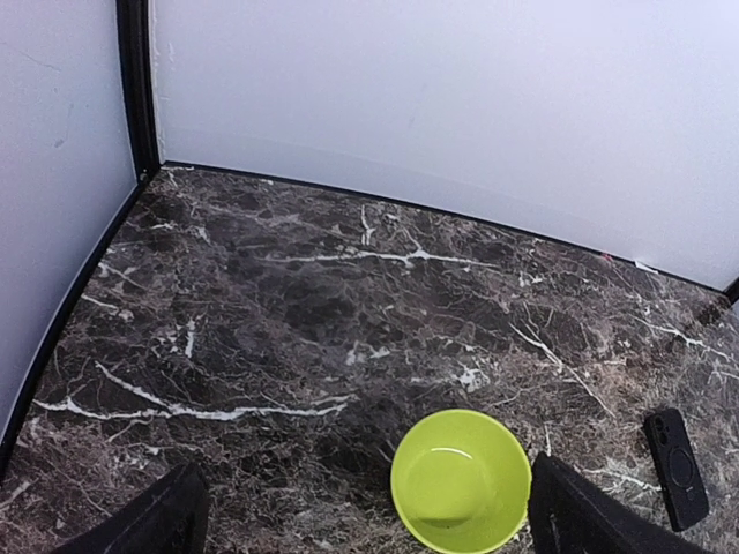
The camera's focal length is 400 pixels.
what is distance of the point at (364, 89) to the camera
43.2 cm

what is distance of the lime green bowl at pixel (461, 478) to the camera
28.8 cm

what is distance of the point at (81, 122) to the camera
34.0 cm

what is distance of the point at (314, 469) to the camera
28.5 cm

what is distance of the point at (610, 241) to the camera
57.1 cm

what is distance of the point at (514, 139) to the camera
46.2 cm

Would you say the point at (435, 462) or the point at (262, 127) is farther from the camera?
the point at (262, 127)

